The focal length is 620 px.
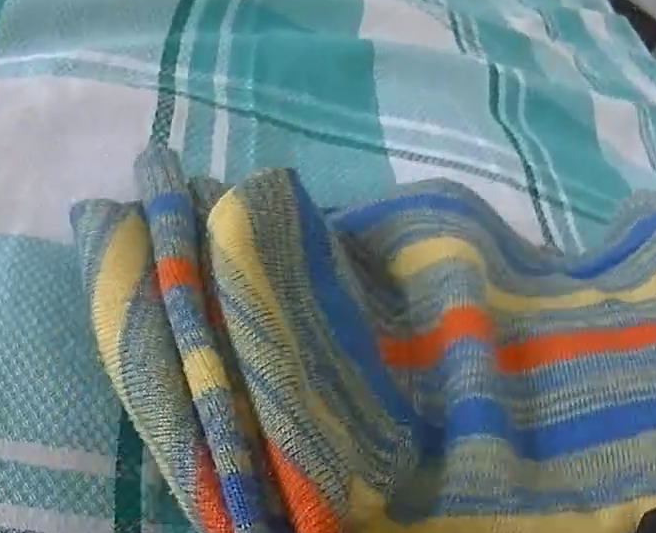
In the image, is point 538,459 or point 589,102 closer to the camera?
point 538,459

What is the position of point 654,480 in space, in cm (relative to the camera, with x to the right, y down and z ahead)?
(8.7, 5.1, 13.9)

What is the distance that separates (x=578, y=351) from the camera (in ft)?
0.542

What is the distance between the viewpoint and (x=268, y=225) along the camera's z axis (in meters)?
0.150

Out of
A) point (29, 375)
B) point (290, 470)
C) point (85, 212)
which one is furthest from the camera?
point (85, 212)

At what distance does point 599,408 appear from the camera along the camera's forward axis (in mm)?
152

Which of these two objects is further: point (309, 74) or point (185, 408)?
point (309, 74)

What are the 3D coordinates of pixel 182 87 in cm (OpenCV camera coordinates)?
(-5.5, -7.2, 23.2)

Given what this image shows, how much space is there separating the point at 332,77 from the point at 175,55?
7.1 cm

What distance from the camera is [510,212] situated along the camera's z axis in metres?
0.263

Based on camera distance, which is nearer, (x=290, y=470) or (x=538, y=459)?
(x=290, y=470)

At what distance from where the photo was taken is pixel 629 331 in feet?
0.545

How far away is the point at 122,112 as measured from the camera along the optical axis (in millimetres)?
209

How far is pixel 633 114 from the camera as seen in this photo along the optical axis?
437mm

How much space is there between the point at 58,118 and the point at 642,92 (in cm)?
56.4

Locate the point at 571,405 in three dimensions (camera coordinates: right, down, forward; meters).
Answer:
(0.066, 0.035, 0.155)

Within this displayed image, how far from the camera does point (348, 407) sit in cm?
14.2

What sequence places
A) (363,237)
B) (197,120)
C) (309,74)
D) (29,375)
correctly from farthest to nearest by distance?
(309,74) > (197,120) > (363,237) > (29,375)

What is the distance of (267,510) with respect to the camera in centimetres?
11.0

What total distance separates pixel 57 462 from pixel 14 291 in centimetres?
5.1

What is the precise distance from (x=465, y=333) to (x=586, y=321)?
1.80 inches

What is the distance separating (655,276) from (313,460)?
0.131 m

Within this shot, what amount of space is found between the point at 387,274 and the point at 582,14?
0.683 metres
